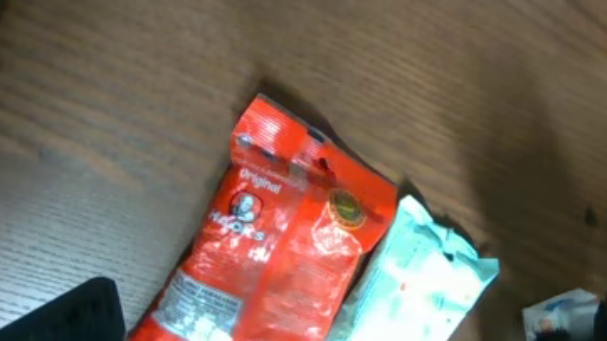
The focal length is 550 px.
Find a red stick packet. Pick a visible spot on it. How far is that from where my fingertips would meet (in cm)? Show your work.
Where the fingertips would meet: at (349, 310), depth ≈ 9.5 cm
Red stick packet: at (234, 331), depth ≈ 29.7 cm
Forward = object depth - fingertip depth = 29.7 - 9.5 = 20.2 cm
Right of the fingertips ≈ -6.5 cm
Down from the fingertips ≈ 8.3 cm
Distance = √(forward² + right² + down²) = √(20.2² + (-6.5)² + 8.3²) = 22.8 cm
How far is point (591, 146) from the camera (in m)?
0.413
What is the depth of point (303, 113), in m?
0.345
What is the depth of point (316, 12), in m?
0.349
